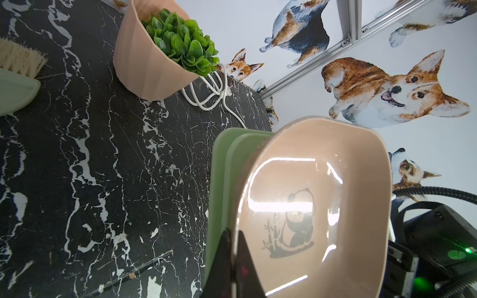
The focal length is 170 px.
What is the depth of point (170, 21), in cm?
24.5
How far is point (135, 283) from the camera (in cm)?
22.1
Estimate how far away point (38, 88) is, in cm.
20.3
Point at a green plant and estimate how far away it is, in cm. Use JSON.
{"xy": [178, 36], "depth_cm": 24.2}
